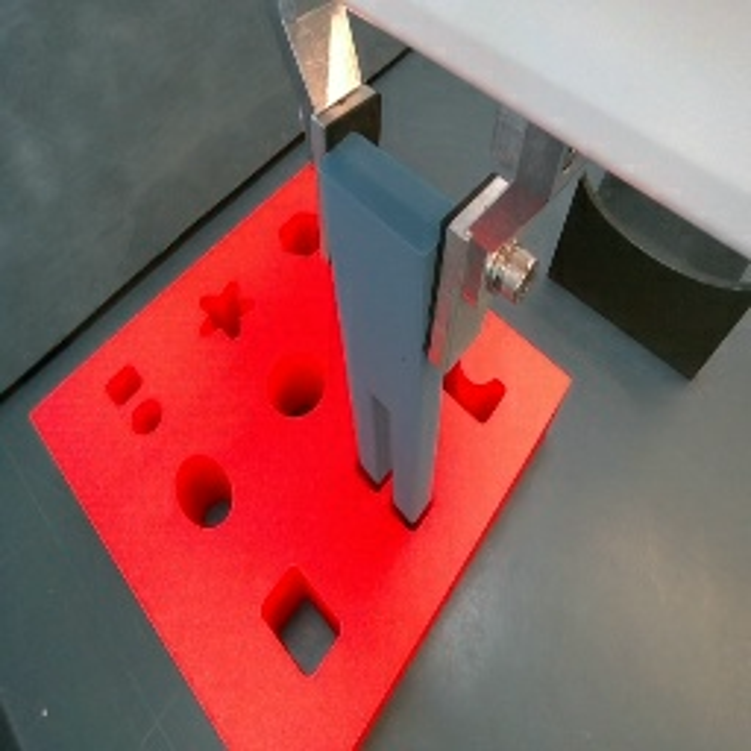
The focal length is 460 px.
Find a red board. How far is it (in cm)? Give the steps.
Pixel: (227, 388)
Endpoints: (117, 336), (445, 598)
Apparent span = sqrt((445 - 117)**2 + (598 - 336)**2) = 420 px
Physical span ~ 23.0 cm
Distance = focal length * physical span / apparent span = 460 * 23.0 / 420 = 25.2 cm
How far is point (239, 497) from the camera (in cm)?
24.4
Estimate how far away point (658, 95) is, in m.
0.060
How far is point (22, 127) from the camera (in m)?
0.324
